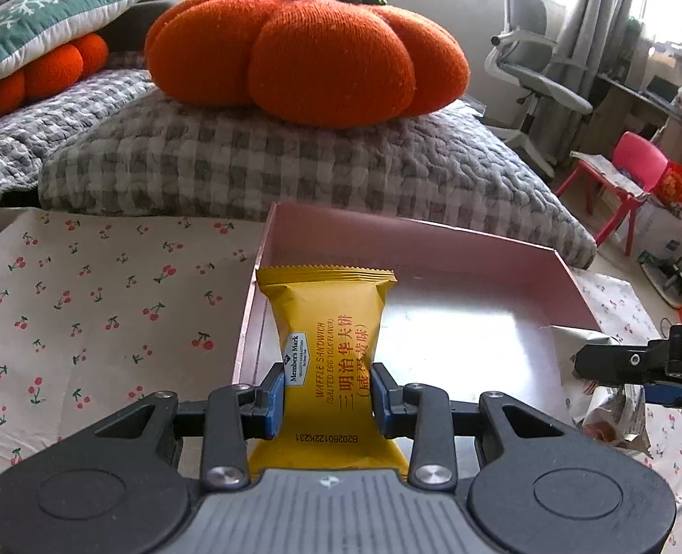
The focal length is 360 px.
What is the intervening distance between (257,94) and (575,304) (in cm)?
31.7

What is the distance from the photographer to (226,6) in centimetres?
23.9

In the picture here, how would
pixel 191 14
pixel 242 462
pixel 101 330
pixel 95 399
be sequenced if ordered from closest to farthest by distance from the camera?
1. pixel 242 462
2. pixel 95 399
3. pixel 101 330
4. pixel 191 14

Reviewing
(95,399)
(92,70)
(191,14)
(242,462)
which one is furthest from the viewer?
(92,70)

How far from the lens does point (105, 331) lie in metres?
0.20

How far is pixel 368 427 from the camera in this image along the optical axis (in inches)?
4.85

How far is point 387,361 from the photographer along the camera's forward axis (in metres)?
0.22

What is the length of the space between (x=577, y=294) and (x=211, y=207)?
325mm

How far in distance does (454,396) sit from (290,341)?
128 millimetres

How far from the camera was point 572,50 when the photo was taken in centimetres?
140.6

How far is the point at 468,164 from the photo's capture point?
0.34 meters

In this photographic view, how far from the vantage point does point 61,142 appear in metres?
0.31

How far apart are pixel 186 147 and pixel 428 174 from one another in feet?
0.73

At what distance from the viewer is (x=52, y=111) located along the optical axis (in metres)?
0.32

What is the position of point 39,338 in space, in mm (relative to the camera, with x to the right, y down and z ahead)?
(-209, 41, 177)

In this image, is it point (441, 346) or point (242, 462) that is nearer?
point (242, 462)

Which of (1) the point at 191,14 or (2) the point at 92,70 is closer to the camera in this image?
(1) the point at 191,14

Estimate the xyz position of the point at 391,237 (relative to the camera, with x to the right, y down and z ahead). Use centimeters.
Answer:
(4.0, -3.1, 27.6)

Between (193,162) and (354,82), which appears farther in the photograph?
(193,162)

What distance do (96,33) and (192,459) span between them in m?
0.74

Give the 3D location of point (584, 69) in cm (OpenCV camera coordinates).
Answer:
(142.3, -121.7, 142.5)

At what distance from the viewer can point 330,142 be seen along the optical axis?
30.8cm

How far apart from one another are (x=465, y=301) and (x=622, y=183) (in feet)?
4.54
